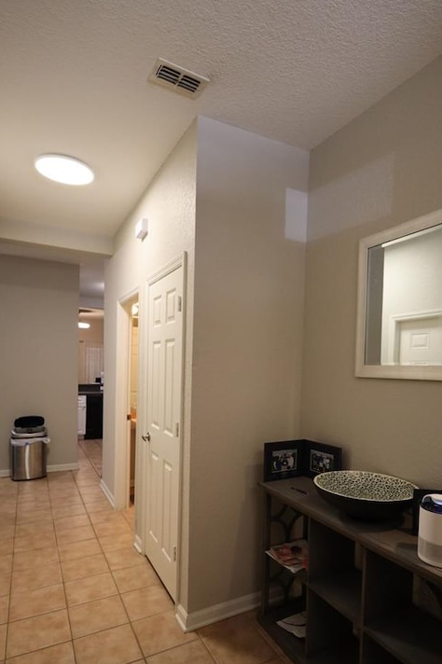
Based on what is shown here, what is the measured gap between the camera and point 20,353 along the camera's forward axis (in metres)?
5.03

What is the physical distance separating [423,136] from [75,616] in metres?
3.02

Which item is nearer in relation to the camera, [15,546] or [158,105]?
[158,105]

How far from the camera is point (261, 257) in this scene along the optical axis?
2.27 metres

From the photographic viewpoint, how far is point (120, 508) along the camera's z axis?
3653 millimetres

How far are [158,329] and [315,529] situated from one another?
1573 mm

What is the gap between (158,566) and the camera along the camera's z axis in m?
2.40

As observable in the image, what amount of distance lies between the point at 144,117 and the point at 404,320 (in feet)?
5.68

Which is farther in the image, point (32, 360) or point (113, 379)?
point (32, 360)

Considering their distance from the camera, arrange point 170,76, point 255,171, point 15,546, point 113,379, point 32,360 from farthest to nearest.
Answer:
point 32,360 > point 113,379 > point 15,546 > point 255,171 > point 170,76

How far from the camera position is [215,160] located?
218 centimetres

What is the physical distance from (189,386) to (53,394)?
3788 mm

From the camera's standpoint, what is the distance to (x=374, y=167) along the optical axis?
1985 millimetres

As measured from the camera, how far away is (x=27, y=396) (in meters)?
5.04

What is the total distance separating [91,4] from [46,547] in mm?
3283

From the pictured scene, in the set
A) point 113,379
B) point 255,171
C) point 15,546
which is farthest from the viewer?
point 113,379

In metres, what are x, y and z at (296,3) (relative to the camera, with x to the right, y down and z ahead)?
(0.28, -1.17, 1.52)

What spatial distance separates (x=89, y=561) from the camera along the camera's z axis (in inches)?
104

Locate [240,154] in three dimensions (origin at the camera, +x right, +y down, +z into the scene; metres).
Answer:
(0.11, -0.97, 2.26)

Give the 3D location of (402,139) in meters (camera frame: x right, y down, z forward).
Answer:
(0.85, -0.88, 1.84)

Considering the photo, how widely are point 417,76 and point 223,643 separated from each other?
113 inches

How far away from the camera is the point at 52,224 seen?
3967 millimetres

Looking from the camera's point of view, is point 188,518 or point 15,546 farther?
point 15,546
